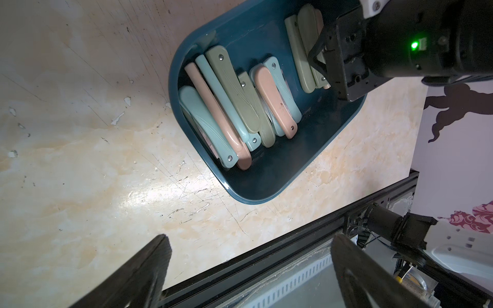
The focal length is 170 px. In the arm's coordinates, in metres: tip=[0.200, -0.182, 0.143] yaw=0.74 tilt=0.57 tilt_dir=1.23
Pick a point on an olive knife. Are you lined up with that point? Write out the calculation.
Olive knife: at (306, 40)
Where the gripper would land: (193, 173)
Error right in the image ≈ 0.149 m
Error up in the image ≈ 0.153 m
Image right, in the arm's axes = (cos(yaw), sin(yaw)) = (cos(0.74), sin(0.74)) = (0.738, 0.674)
Image up, in the arm's axes = (-sin(yaw), cos(yaw)) = (-0.674, 0.738)
Move = error right · image right + error up · image up = 0.149 · (0.738, 0.674) + 0.153 · (-0.674, 0.738) = (0.007, 0.213) m
Target = tip + move = (0.200, -0.182) + (0.007, 0.213) = (0.207, 0.031) m
Length of the move = √(0.007² + 0.213²) = 0.213 m
Lined up (within 0.02 m)? 0.213 ≥ 0.02, so no
